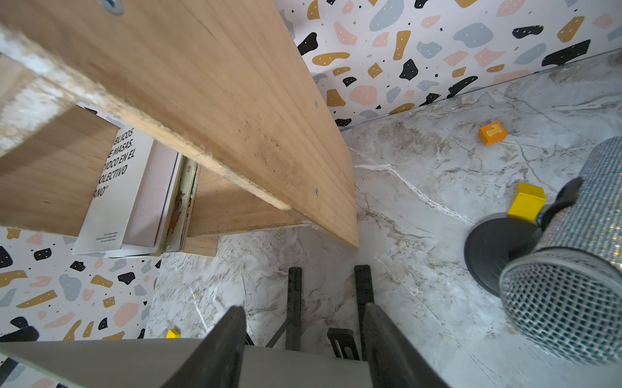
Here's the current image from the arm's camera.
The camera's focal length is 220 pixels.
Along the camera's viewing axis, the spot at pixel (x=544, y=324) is 11.3cm out.
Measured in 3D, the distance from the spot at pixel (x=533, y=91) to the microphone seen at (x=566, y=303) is 43.8cm.
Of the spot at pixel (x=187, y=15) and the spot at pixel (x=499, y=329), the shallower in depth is the spot at pixel (x=187, y=15).
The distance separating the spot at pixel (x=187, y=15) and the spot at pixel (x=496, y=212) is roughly 45.3cm.
